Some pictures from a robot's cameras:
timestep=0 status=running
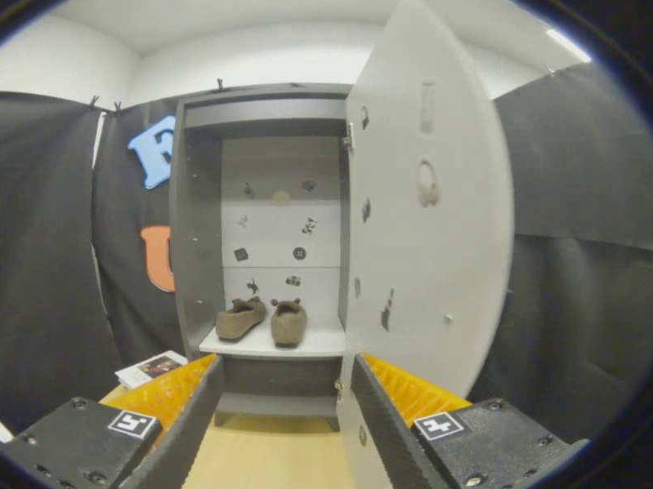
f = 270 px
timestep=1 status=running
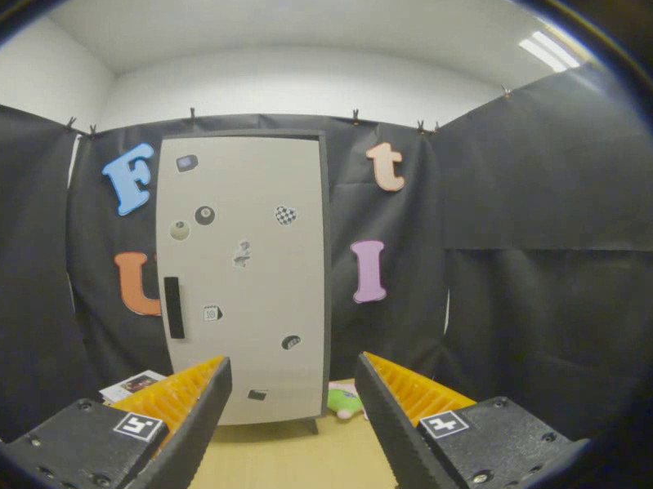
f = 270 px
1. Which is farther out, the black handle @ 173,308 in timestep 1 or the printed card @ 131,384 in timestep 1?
It's the printed card.
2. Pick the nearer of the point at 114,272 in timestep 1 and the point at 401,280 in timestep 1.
That would be the point at 114,272 in timestep 1.
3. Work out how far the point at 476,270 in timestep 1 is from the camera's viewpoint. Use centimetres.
The point at 476,270 in timestep 1 sits about 108.0 cm away.
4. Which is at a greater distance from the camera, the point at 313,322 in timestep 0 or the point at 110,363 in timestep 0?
The more distant is the point at 110,363 in timestep 0.
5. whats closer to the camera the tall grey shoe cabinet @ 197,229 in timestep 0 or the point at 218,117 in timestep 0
The point at 218,117 in timestep 0, I think.
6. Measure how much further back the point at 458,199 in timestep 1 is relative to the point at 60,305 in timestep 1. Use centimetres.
Estimated 49.4 cm.
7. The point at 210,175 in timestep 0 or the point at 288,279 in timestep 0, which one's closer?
The point at 210,175 in timestep 0 is the nearer one.
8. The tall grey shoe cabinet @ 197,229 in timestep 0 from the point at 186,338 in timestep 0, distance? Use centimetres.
Straight line: 27.1 cm.
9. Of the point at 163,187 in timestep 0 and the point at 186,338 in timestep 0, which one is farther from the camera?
My answer is the point at 163,187 in timestep 0.
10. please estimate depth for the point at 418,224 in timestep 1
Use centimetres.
Close to 122.9 cm.
